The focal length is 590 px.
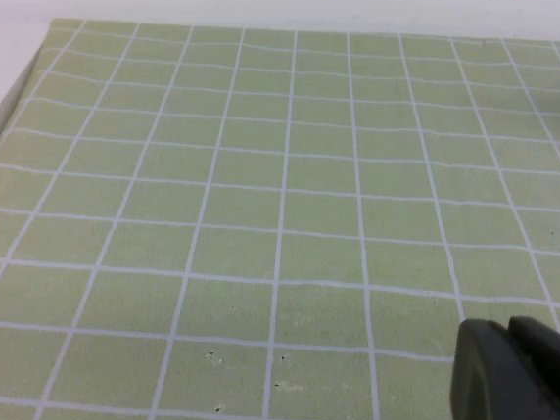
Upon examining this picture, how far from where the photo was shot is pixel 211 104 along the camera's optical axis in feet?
1.56

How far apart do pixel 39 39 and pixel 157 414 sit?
0.41 m

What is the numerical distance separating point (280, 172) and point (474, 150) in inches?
5.75

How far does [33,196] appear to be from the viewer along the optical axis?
38.2 cm

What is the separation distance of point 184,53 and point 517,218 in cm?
32.5

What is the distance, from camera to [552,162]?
43.0cm

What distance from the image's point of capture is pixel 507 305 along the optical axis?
324mm

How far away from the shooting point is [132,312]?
1.022 feet

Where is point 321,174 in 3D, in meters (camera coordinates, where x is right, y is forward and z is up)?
(0.029, 0.409, 0.024)

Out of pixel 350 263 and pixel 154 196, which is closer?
pixel 350 263

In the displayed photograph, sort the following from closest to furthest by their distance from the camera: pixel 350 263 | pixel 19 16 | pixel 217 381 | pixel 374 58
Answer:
pixel 217 381 < pixel 350 263 < pixel 374 58 < pixel 19 16

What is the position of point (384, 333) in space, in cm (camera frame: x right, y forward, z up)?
(5.4, 30.7, -6.4)

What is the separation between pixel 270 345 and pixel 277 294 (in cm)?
3.4

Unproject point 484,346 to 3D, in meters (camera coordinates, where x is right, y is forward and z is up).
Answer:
(0.033, 0.098, -0.022)

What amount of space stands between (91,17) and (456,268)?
0.45 metres

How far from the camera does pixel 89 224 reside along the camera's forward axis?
36.3 centimetres

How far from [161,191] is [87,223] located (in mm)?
52

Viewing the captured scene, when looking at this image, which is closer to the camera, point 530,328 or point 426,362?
point 530,328

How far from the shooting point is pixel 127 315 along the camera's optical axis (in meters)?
0.31

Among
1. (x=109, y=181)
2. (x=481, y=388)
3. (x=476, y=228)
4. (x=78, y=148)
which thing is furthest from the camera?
(x=78, y=148)

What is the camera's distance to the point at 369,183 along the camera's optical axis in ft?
1.32

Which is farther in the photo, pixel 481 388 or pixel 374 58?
pixel 374 58

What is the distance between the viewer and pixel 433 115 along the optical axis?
1.557ft
